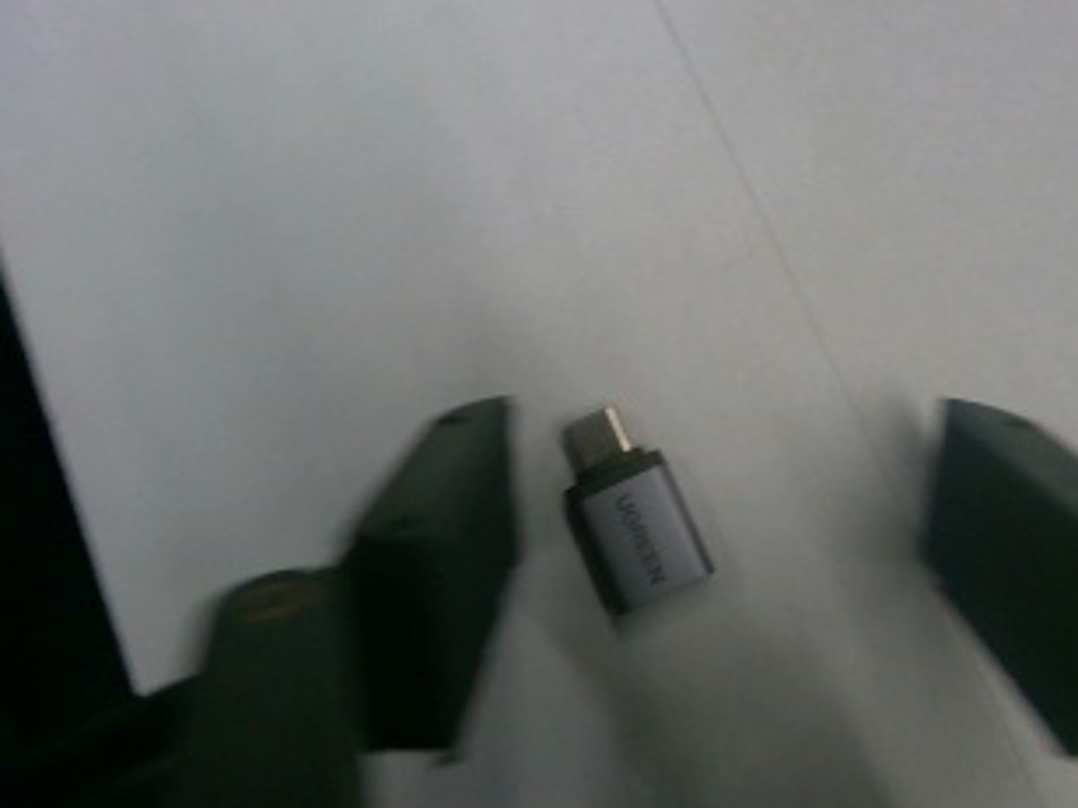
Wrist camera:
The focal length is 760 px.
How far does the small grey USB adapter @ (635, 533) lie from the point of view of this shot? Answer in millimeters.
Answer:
It's roughly 100 mm from the lens.
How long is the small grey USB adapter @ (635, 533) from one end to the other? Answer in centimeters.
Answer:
It measures roughly 2.6 cm.
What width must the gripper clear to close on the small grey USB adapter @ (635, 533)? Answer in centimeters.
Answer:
My estimate is 1.4 cm.
